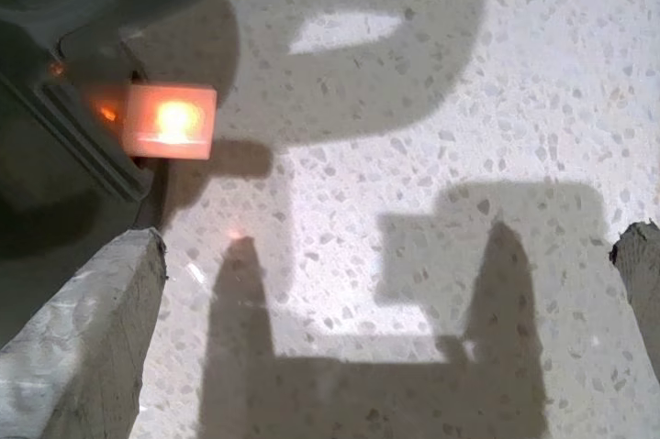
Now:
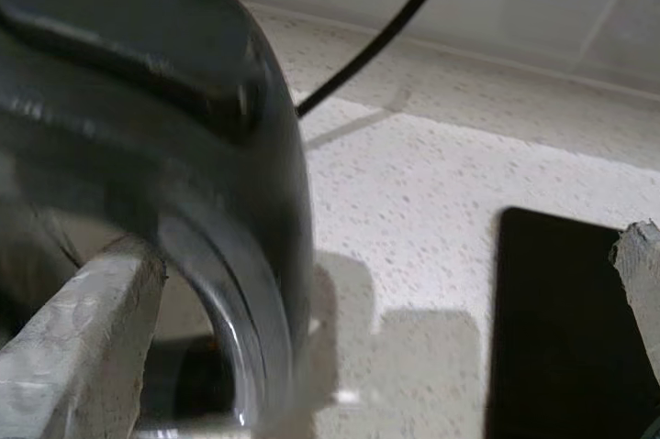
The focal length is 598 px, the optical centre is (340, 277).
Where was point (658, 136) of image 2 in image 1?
out of view
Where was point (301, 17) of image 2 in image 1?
out of view
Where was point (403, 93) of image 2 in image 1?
out of view
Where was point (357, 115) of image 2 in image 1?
out of view
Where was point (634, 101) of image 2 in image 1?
out of view
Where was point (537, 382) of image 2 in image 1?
out of view
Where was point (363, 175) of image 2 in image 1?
out of view
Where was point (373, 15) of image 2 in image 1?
out of view
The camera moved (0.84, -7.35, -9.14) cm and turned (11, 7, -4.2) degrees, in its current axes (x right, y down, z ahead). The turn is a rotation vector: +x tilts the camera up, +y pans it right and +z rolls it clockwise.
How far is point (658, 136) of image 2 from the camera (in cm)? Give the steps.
Same point in image 1: out of view, so can't triangulate
Depth by eye ≈ 37.4 cm
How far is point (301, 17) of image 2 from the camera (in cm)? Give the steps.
Same point in image 1: out of view, so can't triangulate
Depth by eye ≈ 34.5 cm
